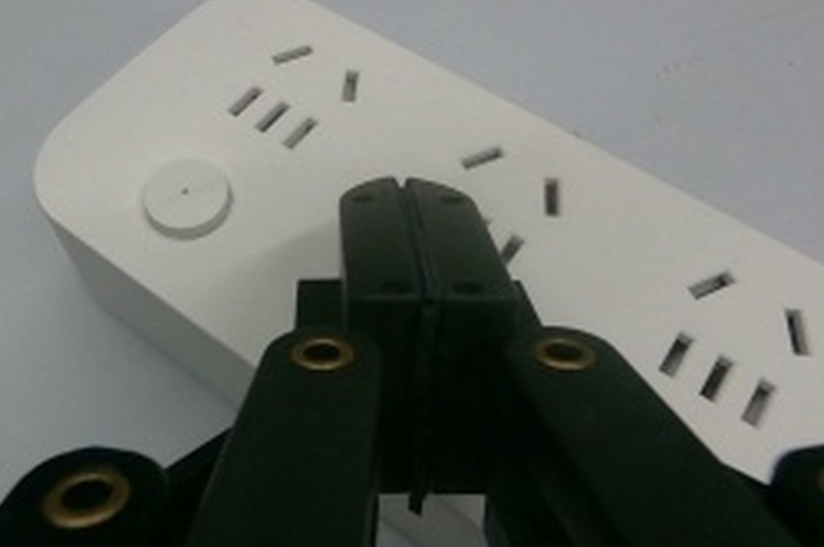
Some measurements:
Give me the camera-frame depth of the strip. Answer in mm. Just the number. 123
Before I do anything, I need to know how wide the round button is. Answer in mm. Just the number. 14
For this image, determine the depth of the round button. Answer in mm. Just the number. 119
